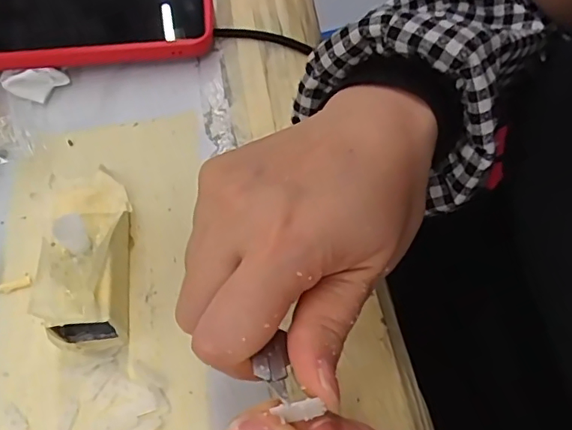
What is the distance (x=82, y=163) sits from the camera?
0.31 metres

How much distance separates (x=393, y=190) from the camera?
19.3cm

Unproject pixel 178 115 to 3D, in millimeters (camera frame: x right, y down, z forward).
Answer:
(-67, -62, 325)

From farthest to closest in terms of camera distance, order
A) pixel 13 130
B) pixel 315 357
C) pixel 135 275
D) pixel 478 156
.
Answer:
pixel 13 130, pixel 135 275, pixel 478 156, pixel 315 357

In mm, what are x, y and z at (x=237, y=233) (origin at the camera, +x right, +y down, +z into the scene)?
(-17, 6, 177)

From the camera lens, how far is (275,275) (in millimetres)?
166

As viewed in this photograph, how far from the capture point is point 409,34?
8.71 inches

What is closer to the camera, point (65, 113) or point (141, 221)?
point (141, 221)

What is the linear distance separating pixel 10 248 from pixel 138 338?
9.3 cm

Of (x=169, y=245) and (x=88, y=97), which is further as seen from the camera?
(x=88, y=97)

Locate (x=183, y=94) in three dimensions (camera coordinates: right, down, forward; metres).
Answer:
(-0.066, -0.077, 0.337)

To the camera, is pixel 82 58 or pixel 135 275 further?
pixel 82 58

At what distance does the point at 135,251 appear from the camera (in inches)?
10.92

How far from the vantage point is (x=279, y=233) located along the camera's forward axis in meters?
0.17

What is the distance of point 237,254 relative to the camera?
0.576ft

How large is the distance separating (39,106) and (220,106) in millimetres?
117

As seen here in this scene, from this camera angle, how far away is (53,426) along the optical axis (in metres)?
0.23

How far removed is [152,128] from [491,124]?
0.628 ft

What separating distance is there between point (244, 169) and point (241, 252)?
33 millimetres

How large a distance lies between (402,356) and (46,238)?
0.585ft

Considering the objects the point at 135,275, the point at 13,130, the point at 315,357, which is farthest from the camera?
the point at 13,130

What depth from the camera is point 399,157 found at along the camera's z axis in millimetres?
198
